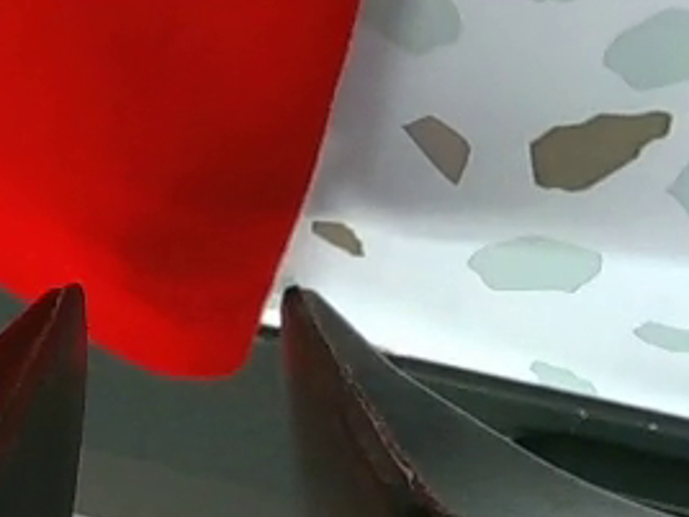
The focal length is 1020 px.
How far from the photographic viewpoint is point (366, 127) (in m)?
0.143

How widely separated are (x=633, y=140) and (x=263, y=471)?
130 millimetres

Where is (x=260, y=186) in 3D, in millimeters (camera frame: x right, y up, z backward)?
(-12, 10, -146)

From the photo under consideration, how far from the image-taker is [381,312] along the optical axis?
0.181m

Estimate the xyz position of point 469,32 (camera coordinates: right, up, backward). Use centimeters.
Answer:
(1.5, 2.8, -12.6)

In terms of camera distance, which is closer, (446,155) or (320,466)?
(320,466)

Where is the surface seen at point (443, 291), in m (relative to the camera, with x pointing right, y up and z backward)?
(0.016, -0.005, -0.172)

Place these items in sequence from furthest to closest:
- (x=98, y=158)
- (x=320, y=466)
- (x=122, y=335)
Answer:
(x=122, y=335), (x=98, y=158), (x=320, y=466)

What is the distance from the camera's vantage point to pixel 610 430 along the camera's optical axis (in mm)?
192

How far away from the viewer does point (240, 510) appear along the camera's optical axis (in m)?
0.254

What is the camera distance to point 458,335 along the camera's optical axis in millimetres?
182

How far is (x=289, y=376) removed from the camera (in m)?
0.138

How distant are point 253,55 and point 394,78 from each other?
20 millimetres

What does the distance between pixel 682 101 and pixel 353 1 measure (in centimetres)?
4.3

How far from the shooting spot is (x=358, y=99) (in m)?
0.139

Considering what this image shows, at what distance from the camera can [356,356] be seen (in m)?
0.115

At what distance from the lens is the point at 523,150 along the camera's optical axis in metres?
0.141

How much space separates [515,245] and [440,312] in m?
0.023

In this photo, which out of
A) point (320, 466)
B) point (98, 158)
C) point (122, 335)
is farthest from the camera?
point (122, 335)

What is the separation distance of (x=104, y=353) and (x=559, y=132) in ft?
0.361

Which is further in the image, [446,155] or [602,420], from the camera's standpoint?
[602,420]

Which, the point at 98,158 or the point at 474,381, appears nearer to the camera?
the point at 98,158
